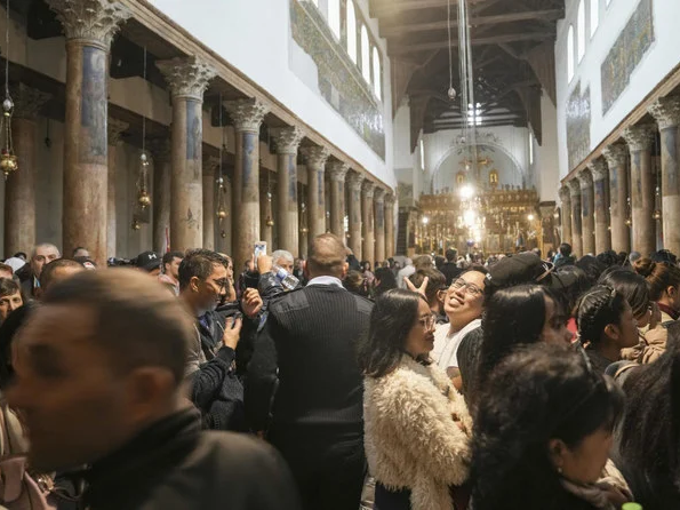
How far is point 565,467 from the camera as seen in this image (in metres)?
1.44

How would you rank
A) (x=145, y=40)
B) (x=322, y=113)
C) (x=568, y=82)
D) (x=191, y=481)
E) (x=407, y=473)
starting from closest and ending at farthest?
(x=191, y=481)
(x=407, y=473)
(x=145, y=40)
(x=322, y=113)
(x=568, y=82)

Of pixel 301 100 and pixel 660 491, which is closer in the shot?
pixel 660 491

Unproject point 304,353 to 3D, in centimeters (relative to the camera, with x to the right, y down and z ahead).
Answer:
(-19, 52, 325)

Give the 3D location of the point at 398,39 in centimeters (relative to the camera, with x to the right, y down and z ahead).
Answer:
(302, -1116, 3191)

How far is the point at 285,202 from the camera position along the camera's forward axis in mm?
17012

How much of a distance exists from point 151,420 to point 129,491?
128 millimetres

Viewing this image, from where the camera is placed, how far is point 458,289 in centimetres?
357

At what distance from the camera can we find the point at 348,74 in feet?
74.3

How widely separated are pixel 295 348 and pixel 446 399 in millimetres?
926

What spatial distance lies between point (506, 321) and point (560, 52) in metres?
31.0

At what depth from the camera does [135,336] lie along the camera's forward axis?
3.77 feet

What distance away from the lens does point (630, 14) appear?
1679 centimetres

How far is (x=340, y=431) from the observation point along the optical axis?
3223mm

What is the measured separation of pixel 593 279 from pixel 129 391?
605 centimetres

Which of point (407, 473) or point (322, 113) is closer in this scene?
point (407, 473)

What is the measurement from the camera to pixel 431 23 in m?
30.1

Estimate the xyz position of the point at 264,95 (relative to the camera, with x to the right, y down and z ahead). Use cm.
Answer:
(-175, -370, 1428)

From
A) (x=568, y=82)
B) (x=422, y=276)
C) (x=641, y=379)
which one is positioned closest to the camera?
(x=641, y=379)

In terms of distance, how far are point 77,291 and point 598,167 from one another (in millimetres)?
24657

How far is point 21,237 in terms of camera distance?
39.3ft

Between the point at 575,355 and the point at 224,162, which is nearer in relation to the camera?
the point at 575,355

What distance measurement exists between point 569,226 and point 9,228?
26.0m
